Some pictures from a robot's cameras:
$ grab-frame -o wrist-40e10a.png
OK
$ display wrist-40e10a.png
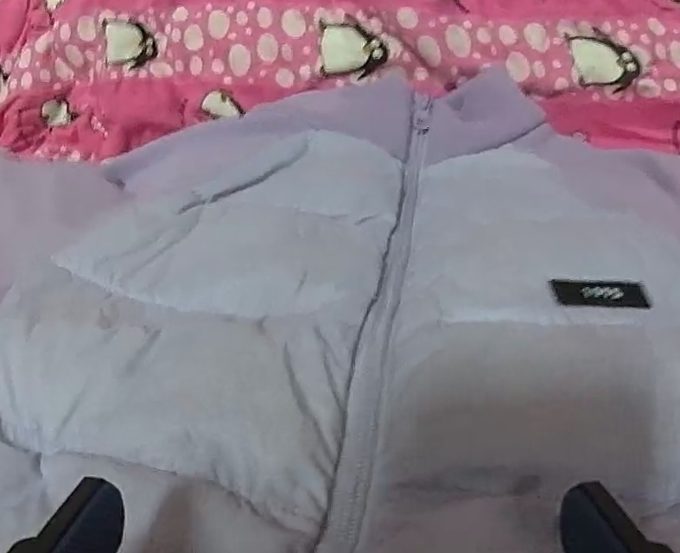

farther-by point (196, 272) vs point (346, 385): 6.2 centimeters
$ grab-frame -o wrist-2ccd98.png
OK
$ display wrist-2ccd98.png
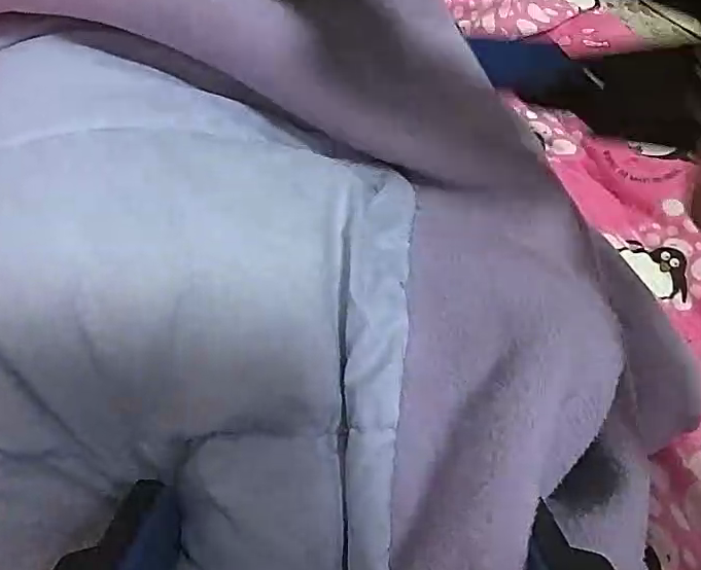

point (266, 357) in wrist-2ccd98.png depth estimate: 11.2 centimeters
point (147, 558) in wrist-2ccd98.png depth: 9.3 centimeters
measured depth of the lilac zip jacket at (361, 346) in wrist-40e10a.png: 18.1 centimeters
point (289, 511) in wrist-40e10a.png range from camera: 12.9 centimeters
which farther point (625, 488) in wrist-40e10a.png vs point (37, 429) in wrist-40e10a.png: point (37, 429) in wrist-40e10a.png
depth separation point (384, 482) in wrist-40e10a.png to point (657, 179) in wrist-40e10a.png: 13.9 centimeters
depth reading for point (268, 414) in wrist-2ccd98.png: 11.0 centimeters
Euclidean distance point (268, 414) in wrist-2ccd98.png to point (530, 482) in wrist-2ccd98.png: 4.7 centimeters
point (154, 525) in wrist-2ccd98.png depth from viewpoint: 9.8 centimeters
